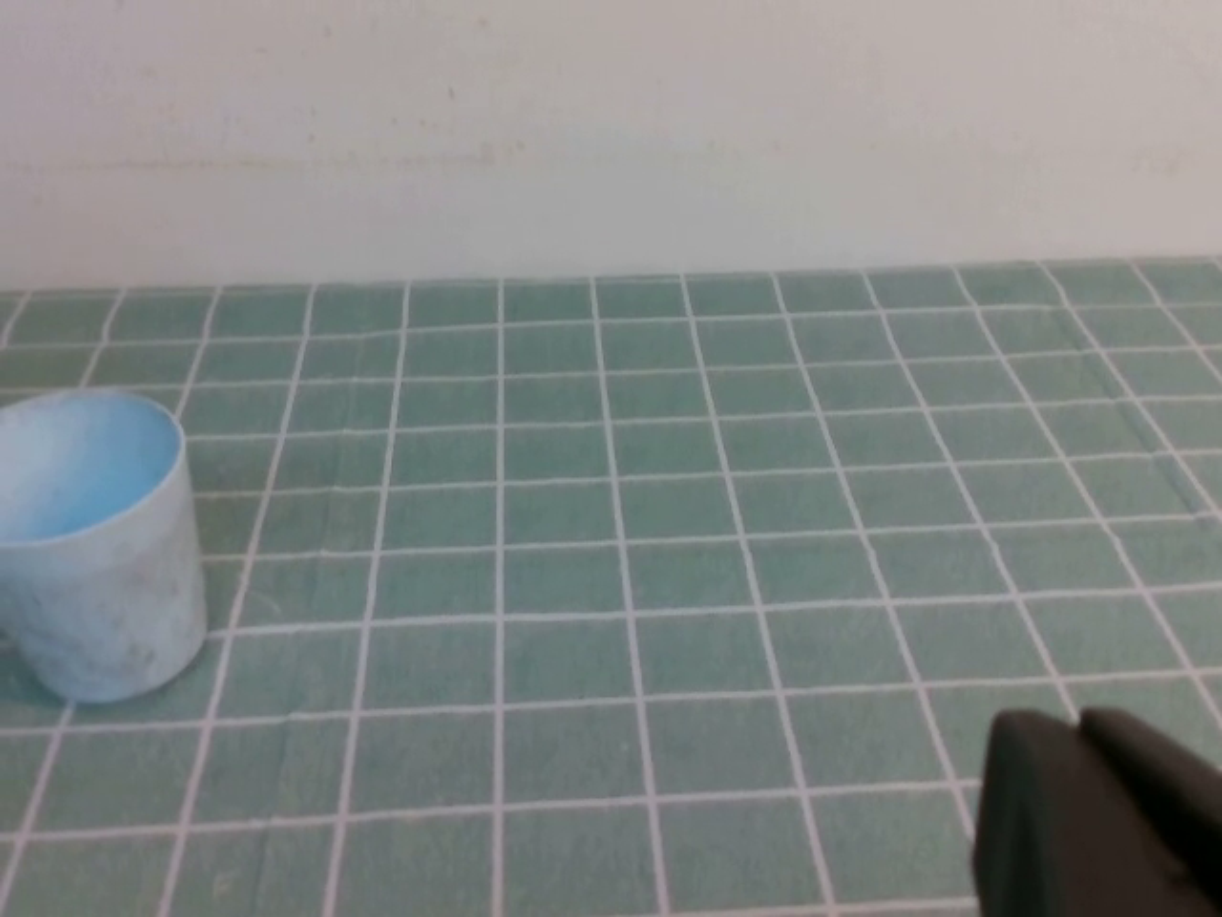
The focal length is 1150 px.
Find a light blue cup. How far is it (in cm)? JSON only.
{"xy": [96, 545], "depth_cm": 33.1}
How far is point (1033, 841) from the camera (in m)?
0.092
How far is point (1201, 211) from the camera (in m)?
0.599
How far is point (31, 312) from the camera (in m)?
0.547
